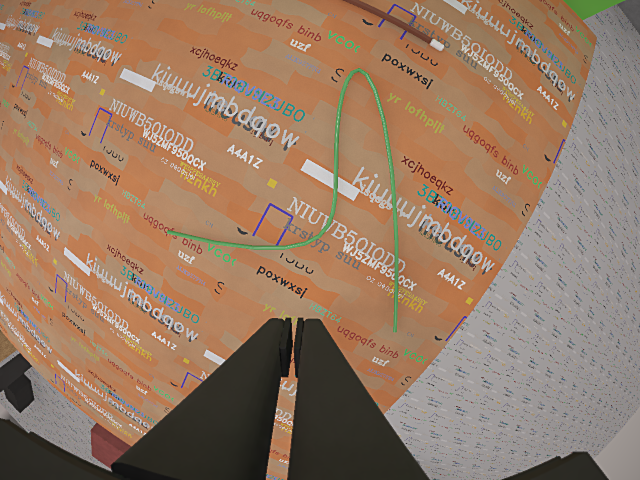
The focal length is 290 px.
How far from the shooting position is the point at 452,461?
1503mm

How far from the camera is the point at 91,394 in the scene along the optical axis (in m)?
0.316

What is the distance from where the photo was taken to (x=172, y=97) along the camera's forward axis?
0.224m

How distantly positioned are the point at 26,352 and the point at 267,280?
1.712 feet

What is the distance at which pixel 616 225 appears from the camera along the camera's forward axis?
3.604ft

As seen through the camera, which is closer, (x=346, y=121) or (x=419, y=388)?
(x=346, y=121)

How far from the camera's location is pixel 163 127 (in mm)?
230

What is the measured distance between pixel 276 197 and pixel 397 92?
0.138 meters

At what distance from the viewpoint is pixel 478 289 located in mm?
259

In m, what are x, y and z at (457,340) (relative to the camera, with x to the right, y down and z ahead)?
(0.669, 0.489, 1.259)

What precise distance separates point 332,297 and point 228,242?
10.6 cm

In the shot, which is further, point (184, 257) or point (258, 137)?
point (184, 257)

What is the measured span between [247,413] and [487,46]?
0.321m

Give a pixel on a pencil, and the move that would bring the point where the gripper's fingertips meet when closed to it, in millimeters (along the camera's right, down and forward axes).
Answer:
[397,23], offset (77, -224, 89)

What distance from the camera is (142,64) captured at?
8.46 inches

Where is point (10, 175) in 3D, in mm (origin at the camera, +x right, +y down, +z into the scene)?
(-442, -92, 240)

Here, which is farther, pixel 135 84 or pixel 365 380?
pixel 365 380

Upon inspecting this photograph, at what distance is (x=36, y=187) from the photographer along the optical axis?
0.801ft
